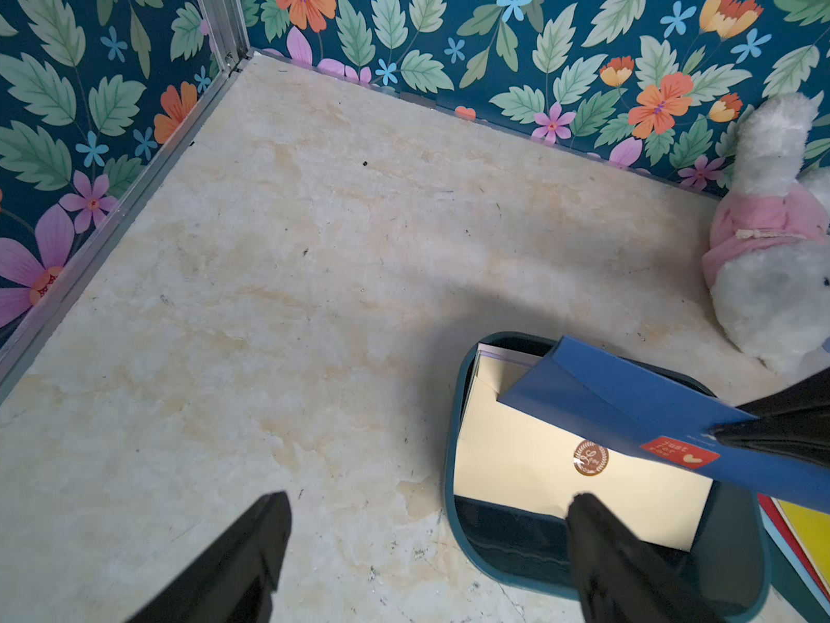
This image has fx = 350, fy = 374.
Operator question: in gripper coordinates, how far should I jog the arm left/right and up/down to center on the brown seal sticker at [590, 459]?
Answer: Right: 12.4 cm, then down: 13.5 cm.
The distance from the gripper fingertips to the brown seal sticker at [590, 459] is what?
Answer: 22.8 cm.
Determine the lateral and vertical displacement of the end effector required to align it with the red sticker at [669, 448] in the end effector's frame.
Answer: Right: 14.6 cm, then down: 7.9 cm.
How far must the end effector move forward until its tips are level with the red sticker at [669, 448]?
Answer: 9.4 cm.
